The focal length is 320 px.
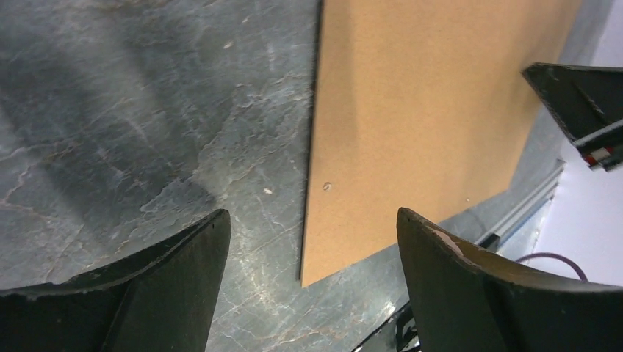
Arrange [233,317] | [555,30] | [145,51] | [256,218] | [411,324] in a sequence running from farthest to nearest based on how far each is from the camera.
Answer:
1. [411,324]
2. [555,30]
3. [233,317]
4. [256,218]
5. [145,51]

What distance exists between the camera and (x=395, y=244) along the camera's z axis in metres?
0.281

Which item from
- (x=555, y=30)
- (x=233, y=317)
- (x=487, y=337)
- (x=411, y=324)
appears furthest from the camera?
(x=411, y=324)

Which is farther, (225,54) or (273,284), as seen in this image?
(273,284)

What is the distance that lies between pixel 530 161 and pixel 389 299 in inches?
10.54

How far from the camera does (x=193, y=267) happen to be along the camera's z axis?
4.07 inches

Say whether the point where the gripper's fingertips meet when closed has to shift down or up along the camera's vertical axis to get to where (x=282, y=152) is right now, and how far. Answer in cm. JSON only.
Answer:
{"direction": "up", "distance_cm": 3.1}

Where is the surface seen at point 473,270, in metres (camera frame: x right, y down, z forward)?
(0.039, 0.023, 0.078)

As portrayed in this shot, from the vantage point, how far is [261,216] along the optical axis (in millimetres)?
173

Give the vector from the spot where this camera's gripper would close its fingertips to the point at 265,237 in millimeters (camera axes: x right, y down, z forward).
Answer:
(-27, 16, 32)

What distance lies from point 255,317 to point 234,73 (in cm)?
15.3

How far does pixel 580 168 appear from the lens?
506 mm

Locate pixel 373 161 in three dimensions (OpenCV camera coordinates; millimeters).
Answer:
(38, -10, 212)

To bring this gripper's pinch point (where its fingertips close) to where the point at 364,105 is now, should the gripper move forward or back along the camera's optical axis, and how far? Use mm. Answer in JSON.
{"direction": "forward", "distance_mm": 37}

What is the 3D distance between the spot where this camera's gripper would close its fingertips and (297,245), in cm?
5.8

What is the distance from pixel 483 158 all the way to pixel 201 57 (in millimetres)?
290

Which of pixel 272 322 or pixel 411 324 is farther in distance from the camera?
pixel 411 324

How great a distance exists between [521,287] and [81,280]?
0.094m

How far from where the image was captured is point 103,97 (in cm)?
10.9

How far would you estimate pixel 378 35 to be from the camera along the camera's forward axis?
0.171 meters

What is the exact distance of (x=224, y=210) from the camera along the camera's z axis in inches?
5.57

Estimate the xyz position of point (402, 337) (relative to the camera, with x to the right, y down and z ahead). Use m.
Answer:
(0.098, 0.185, 0.363)

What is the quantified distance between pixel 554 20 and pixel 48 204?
393mm

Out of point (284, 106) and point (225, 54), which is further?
point (284, 106)

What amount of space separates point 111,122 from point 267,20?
0.073m

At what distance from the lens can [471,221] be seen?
1.206 feet

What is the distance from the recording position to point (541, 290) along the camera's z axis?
0.185 ft
